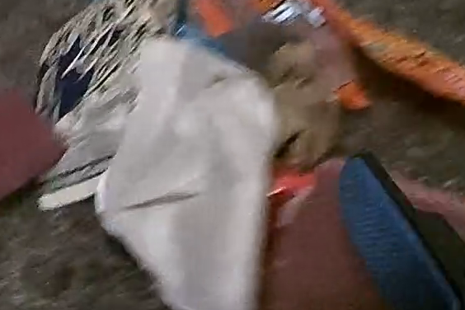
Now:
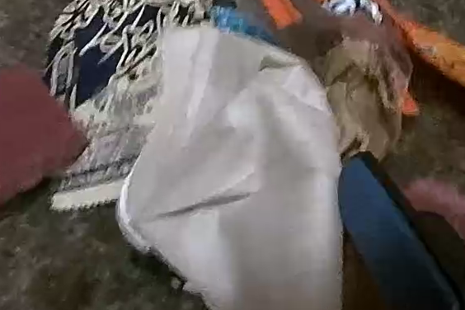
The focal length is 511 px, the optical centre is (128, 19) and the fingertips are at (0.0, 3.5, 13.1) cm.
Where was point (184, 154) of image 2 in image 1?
[145, 154]
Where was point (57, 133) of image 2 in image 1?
[41, 143]
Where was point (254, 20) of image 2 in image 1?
[204, 33]
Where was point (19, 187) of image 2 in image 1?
[8, 190]
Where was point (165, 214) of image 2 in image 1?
[129, 207]
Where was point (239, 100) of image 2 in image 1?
[188, 108]
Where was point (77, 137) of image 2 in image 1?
[57, 145]
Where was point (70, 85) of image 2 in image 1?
[53, 102]
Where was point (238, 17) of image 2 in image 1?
[194, 32]
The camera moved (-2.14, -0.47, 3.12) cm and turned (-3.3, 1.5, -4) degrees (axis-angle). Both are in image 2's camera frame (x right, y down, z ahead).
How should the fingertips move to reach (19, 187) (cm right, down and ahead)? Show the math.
Same point in image 1: (8, 190)
Lens distortion: large, but it mostly cancels out here
Without the rotation = (8, 190) rotated by (3.3, -1.5, 4) degrees = (-15, 150)
Disparity in y = 150 - 187 = -37 px
Pixels from centre = 150 - 19 = 131 px
Depth = (focal length × move down - pixels from centre × move ahead) / disparity = (511 × (-0.47) - 131 × 3.12) / (-37) = (-240.17 - 408.72) / (-37) = -648.89 / (-37) = 17.5 cm
Right of the camera ≈ -3.9 cm
Down from the camera ≈ 6.1 cm
From the fingertips = (right, down, depth) - fingertips = (-3.9, 6.1, 17.5) - (0.0, 3.5, 13.1) = (-3.9, 2.6, 4.4) cm
Would closing now pinch that exact spot? no
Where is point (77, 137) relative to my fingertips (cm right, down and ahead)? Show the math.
Same point in image 1: (57, 145)
Lens distortion: small
Without the rotation = (57, 145) rotated by (3.3, -1.5, 4) degrees = (37, 109)
Disparity in x = 37 - 77 = -40 px
Pixels from centre = 37 - 128 = -91 px
Depth = (focal length × move right - pixels from centre × move ahead) / disparity = (511 × (-2.14) - (-91) × 3.12) / (-40) = (-1093.54 - (-283.92)) / (-40) = -809.62 / (-40) = 20.2 cm
Right of the camera = (x - centre x) × depth / focal length = (77 - 128) × 20.2 / 511 = -2.0 cm
Down from the camera = (y - centre y) × depth / focal length = (137 - 19) × 20.2 / 511 = 4.7 cm
From the fingertips = (right, down, depth) - fingertips = (-2.0, 4.7, 20.2) - (0.0, 3.5, 13.1) = (-2.0, 1.2, 7.1) cm
Would closing now pinch that exact spot? no
